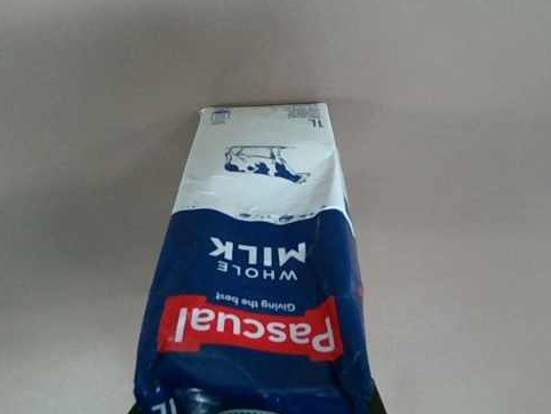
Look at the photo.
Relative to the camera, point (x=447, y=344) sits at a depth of 38.7 centimeters.
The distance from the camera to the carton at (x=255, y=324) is 12.3 centimeters.
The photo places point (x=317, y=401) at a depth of 10.9 centimeters.
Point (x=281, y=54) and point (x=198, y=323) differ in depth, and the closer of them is point (x=198, y=323).
